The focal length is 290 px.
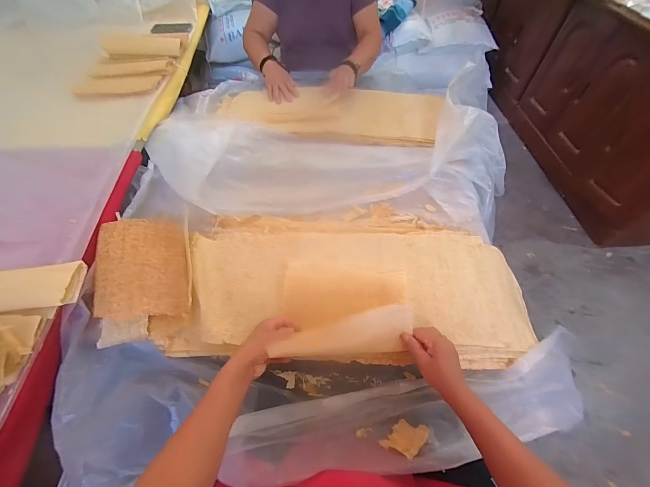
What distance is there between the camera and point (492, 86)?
1886mm

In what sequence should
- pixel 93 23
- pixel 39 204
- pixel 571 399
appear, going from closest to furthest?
1. pixel 571 399
2. pixel 39 204
3. pixel 93 23

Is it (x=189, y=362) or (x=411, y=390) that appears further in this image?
(x=189, y=362)

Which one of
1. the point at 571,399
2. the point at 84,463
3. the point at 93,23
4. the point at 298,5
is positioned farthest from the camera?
the point at 93,23

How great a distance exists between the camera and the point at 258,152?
2.891 ft

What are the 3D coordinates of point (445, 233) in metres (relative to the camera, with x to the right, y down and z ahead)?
(0.295, -0.026, 0.707)

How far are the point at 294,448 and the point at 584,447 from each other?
39.81 inches

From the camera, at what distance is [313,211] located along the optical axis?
0.816 m

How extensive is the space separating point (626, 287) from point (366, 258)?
1283 millimetres

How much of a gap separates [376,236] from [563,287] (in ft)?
3.421

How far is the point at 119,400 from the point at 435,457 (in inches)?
22.64

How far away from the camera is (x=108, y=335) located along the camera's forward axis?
586mm

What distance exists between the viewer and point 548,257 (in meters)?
1.253

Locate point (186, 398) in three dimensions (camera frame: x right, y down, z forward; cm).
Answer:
(-27.8, 31.0, 57.6)

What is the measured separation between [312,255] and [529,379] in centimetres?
49.1

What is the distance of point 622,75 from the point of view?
1.149 metres

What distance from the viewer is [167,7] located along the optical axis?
1.270 metres

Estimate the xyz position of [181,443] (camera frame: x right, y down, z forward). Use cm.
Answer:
(-17.7, 24.8, 35.7)

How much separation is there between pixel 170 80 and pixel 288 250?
2.726 feet

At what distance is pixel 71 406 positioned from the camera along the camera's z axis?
20.46 inches

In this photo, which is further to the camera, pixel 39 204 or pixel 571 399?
pixel 39 204

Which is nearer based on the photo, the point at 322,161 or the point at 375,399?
the point at 375,399

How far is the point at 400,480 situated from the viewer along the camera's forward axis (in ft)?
1.383
